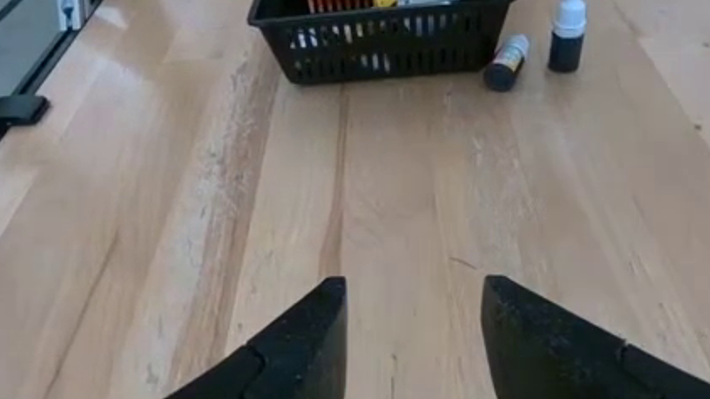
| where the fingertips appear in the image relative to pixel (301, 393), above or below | above |
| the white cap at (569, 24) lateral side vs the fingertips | right |
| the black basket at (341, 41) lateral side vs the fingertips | left |
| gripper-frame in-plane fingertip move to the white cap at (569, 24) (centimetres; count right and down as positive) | [10.7, -4.3] |
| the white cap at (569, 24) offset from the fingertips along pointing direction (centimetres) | 23.0 |
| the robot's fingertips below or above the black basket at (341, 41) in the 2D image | below |
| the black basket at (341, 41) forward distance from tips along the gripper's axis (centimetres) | 24.7 |
